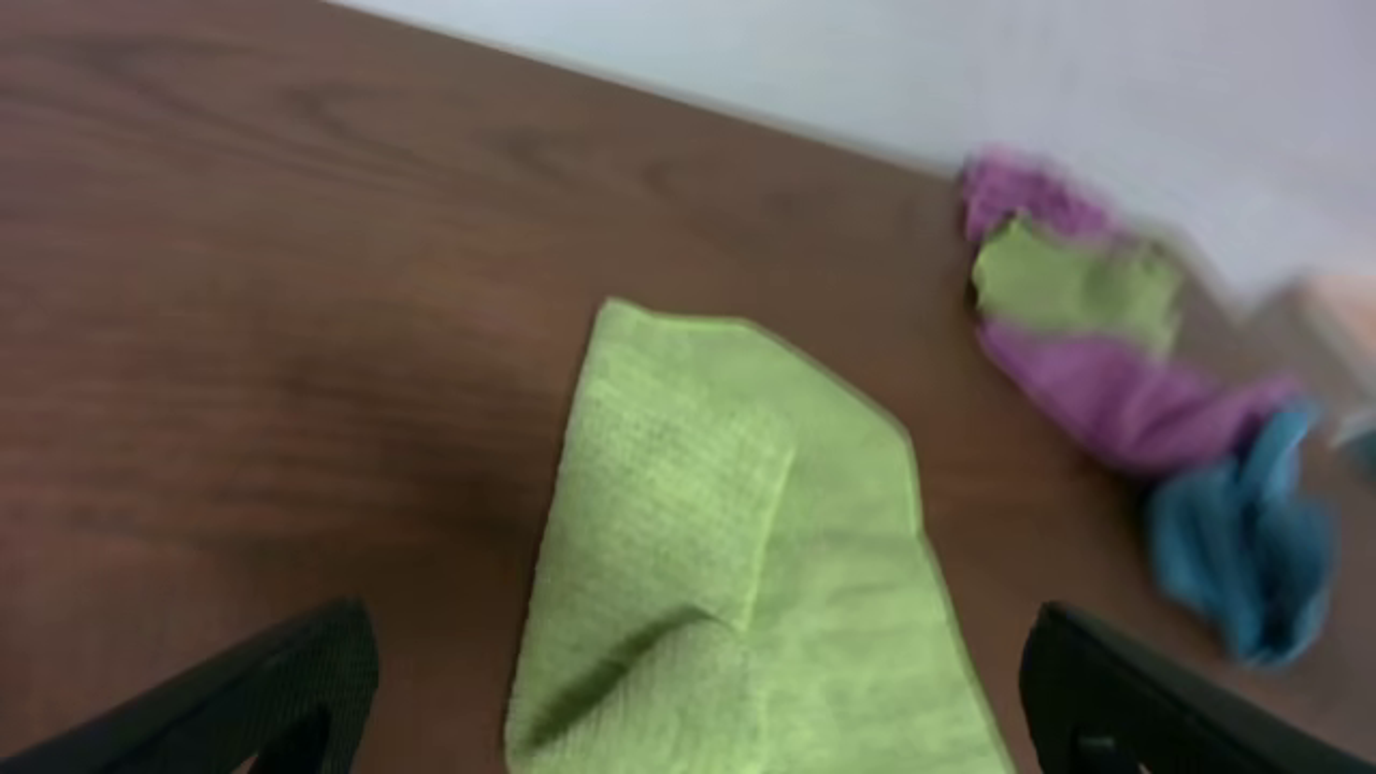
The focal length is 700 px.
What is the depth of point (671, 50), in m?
0.527
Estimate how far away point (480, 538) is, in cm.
27.8
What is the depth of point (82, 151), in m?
0.294
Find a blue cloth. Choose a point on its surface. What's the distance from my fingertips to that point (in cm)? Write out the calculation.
Where the fingertips would meet: pixel (686, 636), depth ~ 9.5 cm
Blue cloth: pixel (1239, 536), depth ~ 45.2 cm
Forward = object depth - fingertip depth = 45.2 - 9.5 = 35.7 cm
Right of the fingertips ~ 35.8 cm
Down from the fingertips ~ 6.3 cm
Straight-line distance = sqrt(forward**2 + right**2 + down**2) = sqrt(35.7**2 + 35.8**2 + 6.3**2) = 50.9 cm
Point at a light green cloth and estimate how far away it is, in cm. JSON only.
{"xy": [742, 648], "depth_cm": 28.3}
